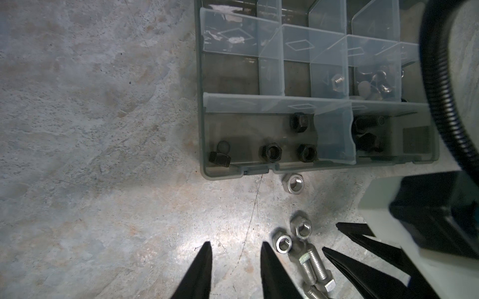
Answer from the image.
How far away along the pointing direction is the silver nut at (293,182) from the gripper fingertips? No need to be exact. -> 12 cm.
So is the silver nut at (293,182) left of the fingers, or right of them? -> Right.
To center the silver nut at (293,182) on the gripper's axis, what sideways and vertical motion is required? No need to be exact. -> Right by 8 cm; down by 4 cm.
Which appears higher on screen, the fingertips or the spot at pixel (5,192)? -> The spot at pixel (5,192).
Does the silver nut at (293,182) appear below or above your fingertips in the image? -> Above.
